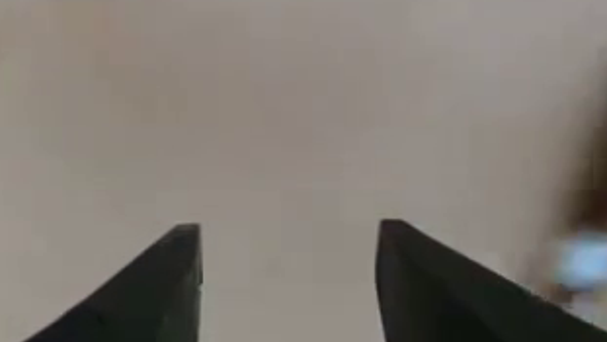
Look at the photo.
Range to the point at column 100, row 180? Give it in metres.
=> 0.142 m, roughly.
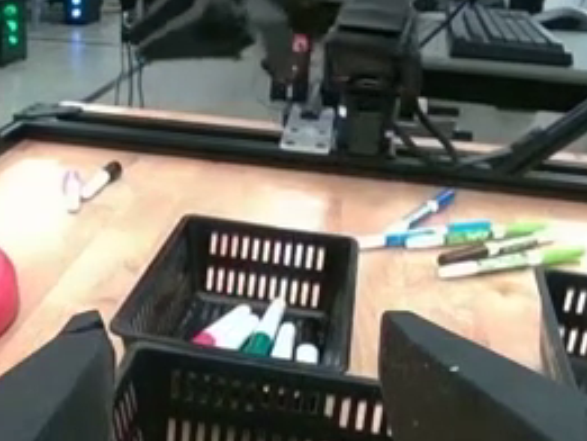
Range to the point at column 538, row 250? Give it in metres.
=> 0.620 m, roughly.
